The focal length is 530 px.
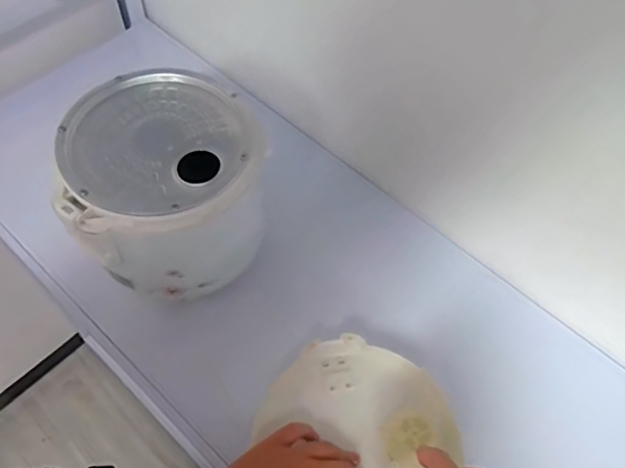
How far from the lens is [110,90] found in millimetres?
569

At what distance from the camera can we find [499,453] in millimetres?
685

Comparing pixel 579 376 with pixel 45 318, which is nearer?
pixel 579 376

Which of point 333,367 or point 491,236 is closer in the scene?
point 333,367

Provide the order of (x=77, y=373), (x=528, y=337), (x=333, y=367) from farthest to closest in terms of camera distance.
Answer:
(x=77, y=373), (x=528, y=337), (x=333, y=367)

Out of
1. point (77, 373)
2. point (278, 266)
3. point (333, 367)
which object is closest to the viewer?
point (333, 367)

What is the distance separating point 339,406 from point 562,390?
331 mm

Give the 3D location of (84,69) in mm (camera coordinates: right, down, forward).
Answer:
(-393, -283, 906)

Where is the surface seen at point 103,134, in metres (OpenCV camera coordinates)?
(-0.215, -0.102, 0.540)

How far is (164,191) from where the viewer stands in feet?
1.65

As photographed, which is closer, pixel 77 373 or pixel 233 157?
pixel 233 157

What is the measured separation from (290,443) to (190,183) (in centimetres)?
26.8

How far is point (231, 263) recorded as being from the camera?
2.019 ft

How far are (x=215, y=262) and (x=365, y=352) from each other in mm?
198

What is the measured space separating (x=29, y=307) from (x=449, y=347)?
46.42 inches

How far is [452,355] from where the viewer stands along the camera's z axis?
0.72m

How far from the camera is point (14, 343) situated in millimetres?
1435

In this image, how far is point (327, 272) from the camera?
68.5 cm

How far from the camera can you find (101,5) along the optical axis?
0.89 metres

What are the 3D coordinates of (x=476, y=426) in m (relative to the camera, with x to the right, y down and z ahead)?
(0.219, 0.257, 0.701)

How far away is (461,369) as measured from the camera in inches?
28.52

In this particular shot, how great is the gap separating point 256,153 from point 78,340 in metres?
1.37

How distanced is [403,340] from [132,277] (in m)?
0.35
